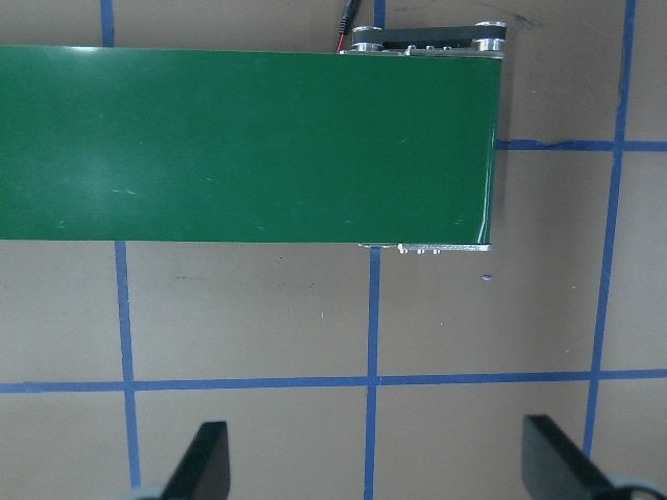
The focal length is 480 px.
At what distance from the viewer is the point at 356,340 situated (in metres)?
0.487

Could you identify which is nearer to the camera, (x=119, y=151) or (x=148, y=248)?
(x=119, y=151)

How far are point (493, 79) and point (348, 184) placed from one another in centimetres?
14.3

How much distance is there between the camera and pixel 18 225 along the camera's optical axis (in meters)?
0.379

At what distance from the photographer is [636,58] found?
45.7cm

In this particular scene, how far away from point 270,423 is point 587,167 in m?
0.409

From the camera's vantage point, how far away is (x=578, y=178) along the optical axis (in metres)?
0.473

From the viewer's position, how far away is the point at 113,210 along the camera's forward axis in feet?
1.257

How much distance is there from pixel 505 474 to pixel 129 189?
1.567 ft

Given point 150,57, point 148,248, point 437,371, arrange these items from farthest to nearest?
point 437,371 > point 148,248 > point 150,57

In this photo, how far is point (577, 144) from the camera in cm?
46.7

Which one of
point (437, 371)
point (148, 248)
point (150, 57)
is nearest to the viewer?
point (150, 57)

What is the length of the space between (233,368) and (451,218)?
260 mm

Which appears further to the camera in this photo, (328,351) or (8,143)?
(328,351)

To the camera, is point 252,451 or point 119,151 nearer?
point 119,151

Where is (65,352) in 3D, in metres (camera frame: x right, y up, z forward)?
(-0.266, -0.101, 0.470)

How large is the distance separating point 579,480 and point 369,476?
1.467ft

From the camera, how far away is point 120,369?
477 millimetres

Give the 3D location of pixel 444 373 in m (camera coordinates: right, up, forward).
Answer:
(0.111, -0.129, 0.499)

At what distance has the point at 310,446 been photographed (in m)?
0.504

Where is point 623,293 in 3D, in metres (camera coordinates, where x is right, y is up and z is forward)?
(0.296, -0.045, 0.497)

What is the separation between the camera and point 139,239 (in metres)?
0.387

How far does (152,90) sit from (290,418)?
336 millimetres
